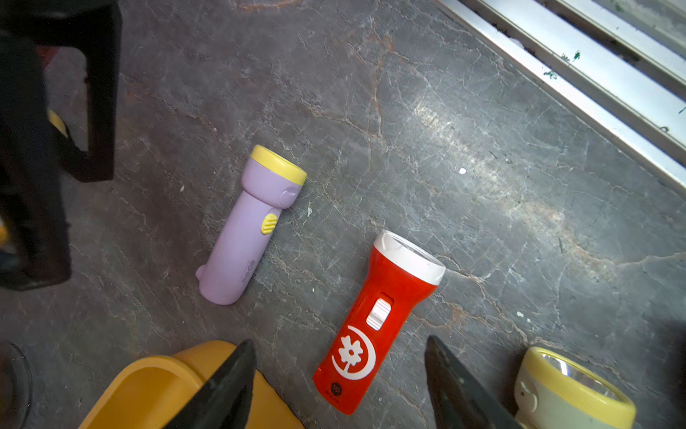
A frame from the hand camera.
Query: In the picture from the camera on the wrist, what's the up/down difference between the white emblem and the gripper's direction line?
Result: 6.2 centimetres down
Query: How much approach distance remains between the fingertips and the white emblem?
Result: 4.3 centimetres
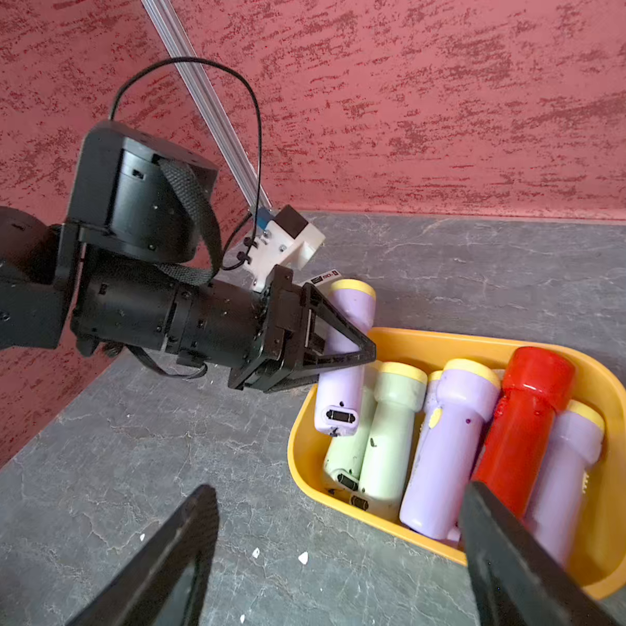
Query: In the picture from the camera on the wrist, what's the up/down difference between the shallow orange-yellow plastic tray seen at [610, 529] and the gripper's direction line?
Result: 13.5 centimetres down
Query: How much approach distance remains between the fingertips and the shallow orange-yellow plastic tray?
Result: 8.3 centimetres
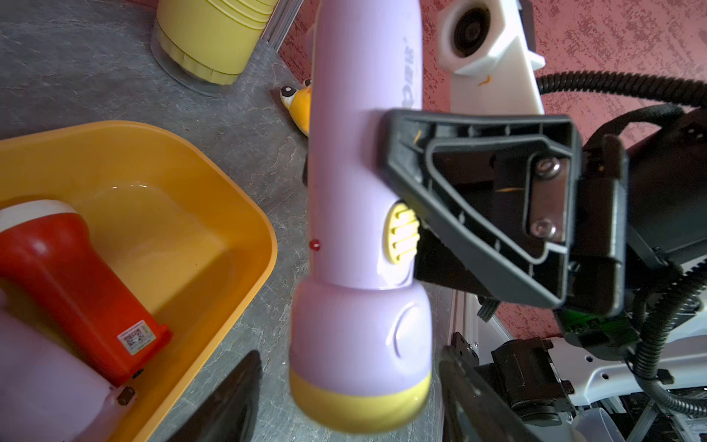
Query: In the picture from the camera on the wrist, what's the up/down difference between the plush toy and the gripper's direction line?
Result: 6.7 centimetres up
Query: How much approach distance remains between the fingertips and the plush toy?
Result: 42.7 centimetres
